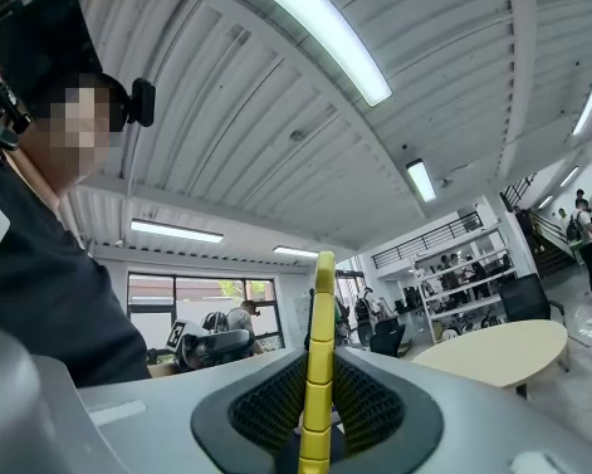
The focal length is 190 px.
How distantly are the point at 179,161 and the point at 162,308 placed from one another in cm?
299.9

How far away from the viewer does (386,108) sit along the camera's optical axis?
158.3cm

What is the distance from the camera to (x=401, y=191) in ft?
9.699

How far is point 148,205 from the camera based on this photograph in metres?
2.195

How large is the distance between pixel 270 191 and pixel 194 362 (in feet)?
7.898

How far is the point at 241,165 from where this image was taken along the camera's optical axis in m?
2.040

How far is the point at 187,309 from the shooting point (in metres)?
3.597

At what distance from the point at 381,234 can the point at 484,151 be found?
114.55 inches

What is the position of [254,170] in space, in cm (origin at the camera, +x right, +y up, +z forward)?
(-47.9, 76.1, 214.0)

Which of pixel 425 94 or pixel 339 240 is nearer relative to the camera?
pixel 425 94

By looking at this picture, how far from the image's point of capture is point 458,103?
1436mm

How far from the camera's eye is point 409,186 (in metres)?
2.510

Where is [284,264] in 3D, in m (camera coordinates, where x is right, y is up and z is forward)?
(-0.340, -0.807, 5.538)

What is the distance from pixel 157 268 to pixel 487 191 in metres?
6.923

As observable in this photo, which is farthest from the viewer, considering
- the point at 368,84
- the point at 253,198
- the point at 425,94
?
the point at 253,198

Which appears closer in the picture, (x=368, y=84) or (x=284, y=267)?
(x=368, y=84)

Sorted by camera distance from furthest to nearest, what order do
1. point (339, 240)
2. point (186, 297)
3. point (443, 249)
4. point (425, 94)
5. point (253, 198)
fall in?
point (339, 240) → point (186, 297) → point (443, 249) → point (253, 198) → point (425, 94)

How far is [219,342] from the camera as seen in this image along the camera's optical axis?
261 mm

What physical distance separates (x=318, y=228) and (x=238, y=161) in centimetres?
216.9

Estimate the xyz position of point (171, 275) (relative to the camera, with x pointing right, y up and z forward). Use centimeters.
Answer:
(-264.3, -76.2, 365.5)

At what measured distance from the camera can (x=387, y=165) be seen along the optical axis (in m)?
2.060

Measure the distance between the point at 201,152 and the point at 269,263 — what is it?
12.320 ft
